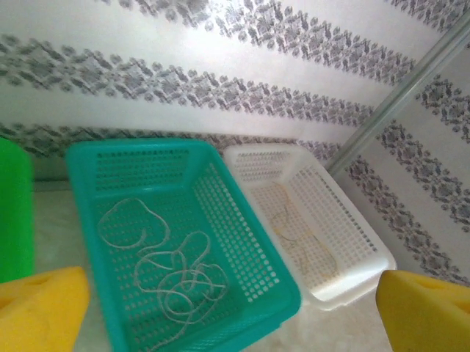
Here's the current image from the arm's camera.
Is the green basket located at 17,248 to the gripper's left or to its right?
left

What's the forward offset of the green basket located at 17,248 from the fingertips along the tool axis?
17.9 cm

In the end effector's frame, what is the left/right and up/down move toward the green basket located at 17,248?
23.8 cm left and 13.7 cm down

